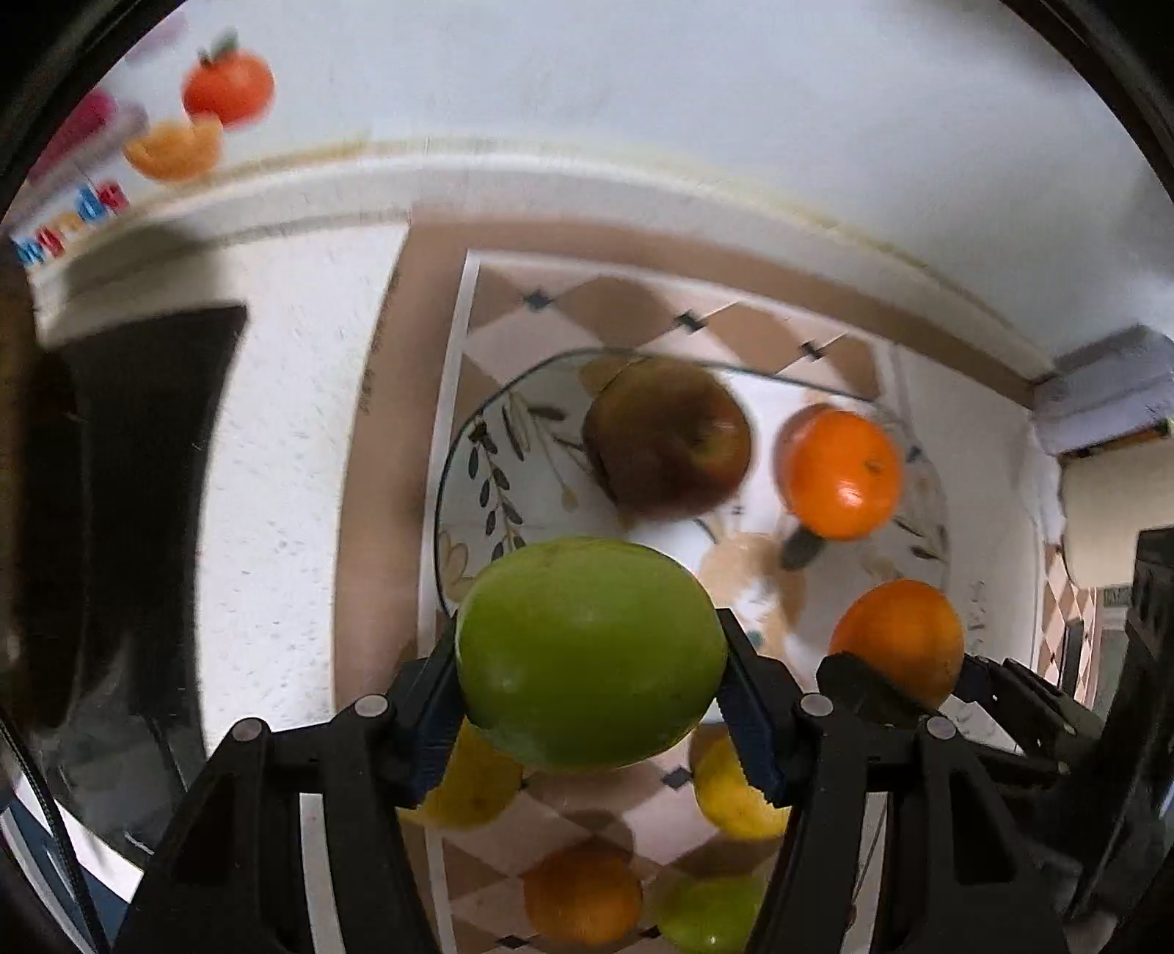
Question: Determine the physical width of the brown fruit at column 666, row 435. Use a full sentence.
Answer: The brown fruit at column 666, row 435 is roughly 5.7 centimeters across.

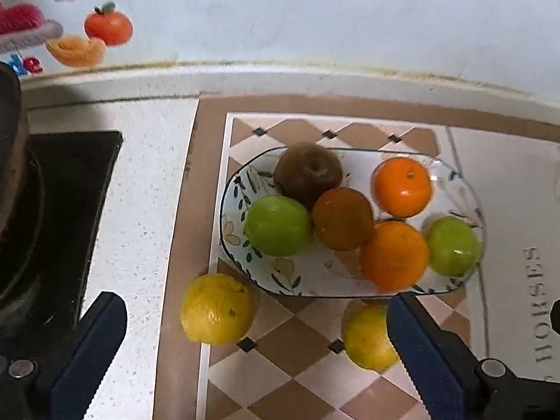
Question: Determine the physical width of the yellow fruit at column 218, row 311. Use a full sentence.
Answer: The yellow fruit at column 218, row 311 is roughly 5.9 centimeters across.

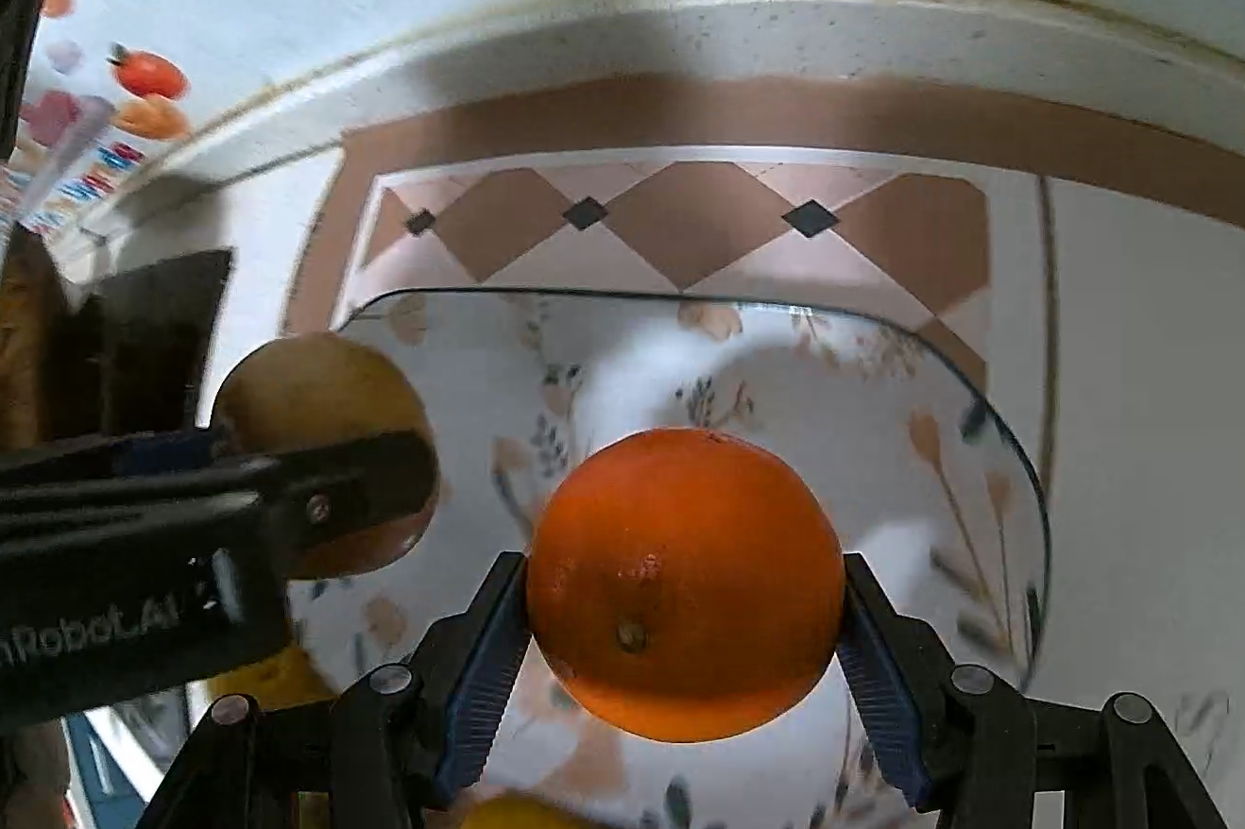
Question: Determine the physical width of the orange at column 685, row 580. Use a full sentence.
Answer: The orange at column 685, row 580 is roughly 5.6 centimeters across.

